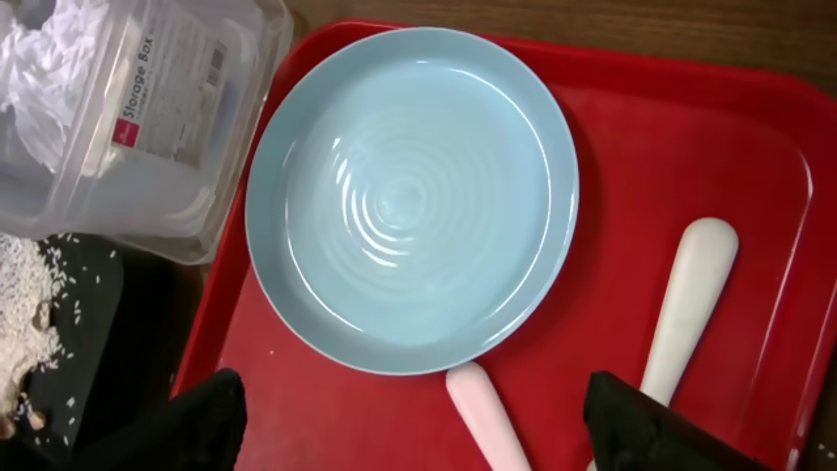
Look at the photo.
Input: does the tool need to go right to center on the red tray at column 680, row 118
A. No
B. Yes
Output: B.
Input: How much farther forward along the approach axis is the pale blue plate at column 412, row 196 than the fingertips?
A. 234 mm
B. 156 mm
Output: B.
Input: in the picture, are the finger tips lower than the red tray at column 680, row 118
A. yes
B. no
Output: A.
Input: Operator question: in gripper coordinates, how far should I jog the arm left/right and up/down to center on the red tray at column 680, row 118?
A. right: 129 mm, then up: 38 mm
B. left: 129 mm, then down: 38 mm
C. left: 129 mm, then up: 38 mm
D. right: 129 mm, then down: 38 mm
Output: A.
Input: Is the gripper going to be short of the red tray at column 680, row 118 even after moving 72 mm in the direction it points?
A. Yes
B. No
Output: A.
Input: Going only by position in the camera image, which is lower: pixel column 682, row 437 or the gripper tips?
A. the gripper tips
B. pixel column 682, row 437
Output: B.
